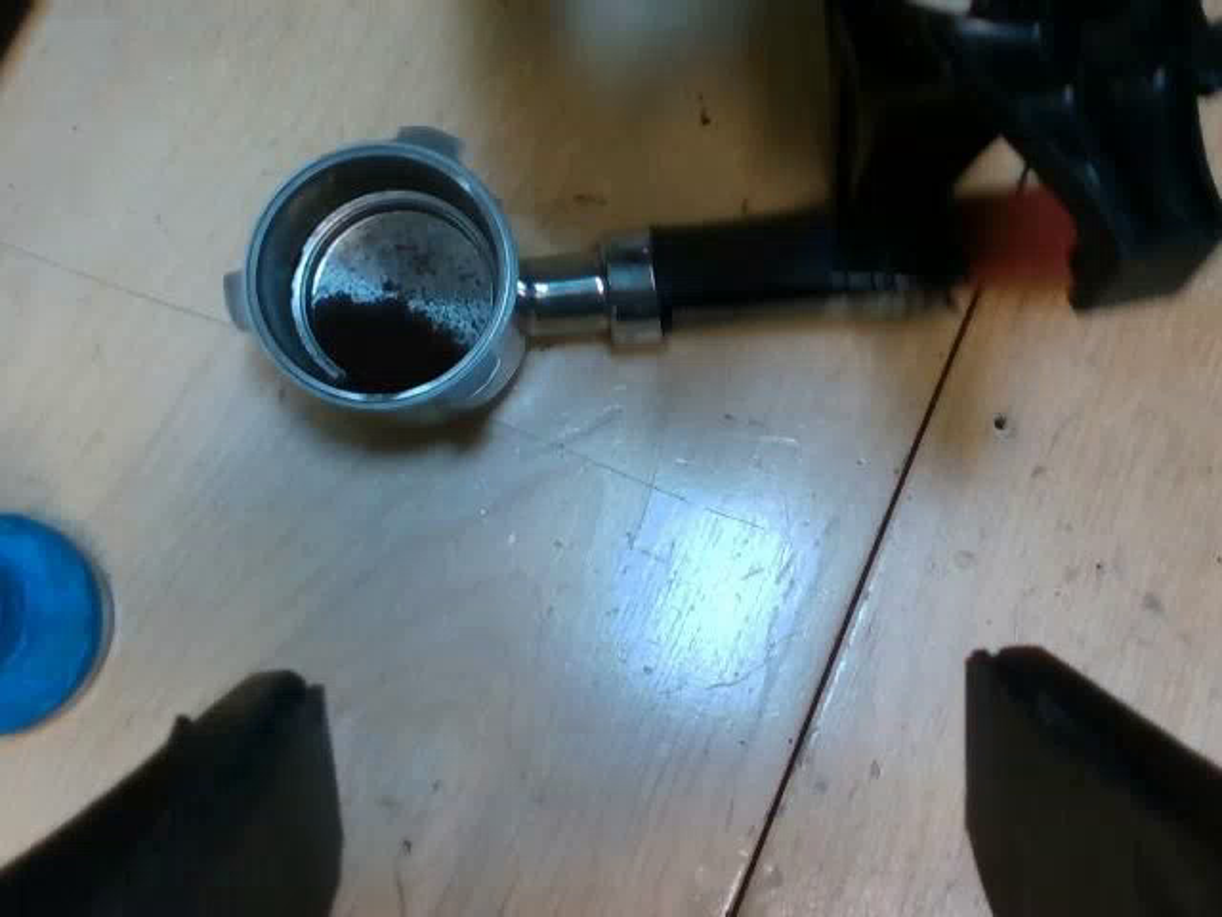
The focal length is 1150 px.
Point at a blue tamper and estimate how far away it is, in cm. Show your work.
Pixel: (39, 621)
Edge pixels: (56, 526), (56, 713)
Apparent span = 713 - 526 = 187 px
True span ~ 4.2 cm
Distance from the camera = focal length * true span / apparent span = 1150 * 4.2 / 187 = 25.8 cm
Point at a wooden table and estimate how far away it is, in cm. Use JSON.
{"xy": [726, 574], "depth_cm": 27.7}
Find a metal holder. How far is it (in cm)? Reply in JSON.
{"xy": [382, 287], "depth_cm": 27.4}
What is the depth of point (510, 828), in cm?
26.4
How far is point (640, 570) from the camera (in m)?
0.277
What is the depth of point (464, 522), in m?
0.278
